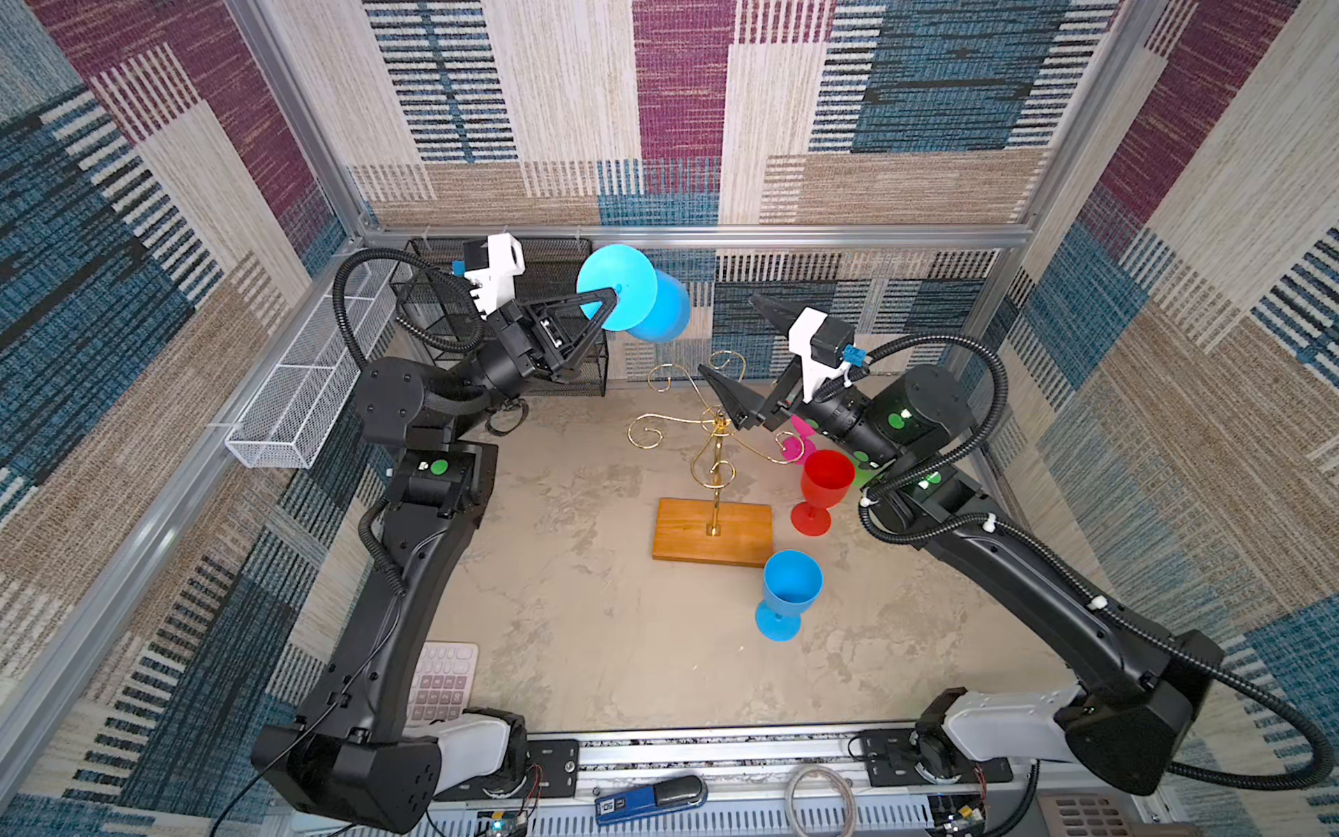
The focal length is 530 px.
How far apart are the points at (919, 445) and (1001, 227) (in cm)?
73.6
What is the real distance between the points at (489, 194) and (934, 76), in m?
0.722
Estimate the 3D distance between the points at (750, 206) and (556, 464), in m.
0.624
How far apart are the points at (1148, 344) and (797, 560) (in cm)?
57.1
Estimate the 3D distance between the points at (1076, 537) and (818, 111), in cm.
80.8
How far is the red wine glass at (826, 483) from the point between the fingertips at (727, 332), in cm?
40.7
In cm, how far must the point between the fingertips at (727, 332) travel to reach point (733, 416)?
8.7
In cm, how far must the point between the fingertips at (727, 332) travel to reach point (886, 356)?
16.5
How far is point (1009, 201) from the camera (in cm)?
93.8
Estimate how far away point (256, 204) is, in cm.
72.6
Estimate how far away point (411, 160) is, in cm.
85.9
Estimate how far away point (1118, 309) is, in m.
0.780
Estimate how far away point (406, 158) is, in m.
0.859
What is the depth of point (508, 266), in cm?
47.5
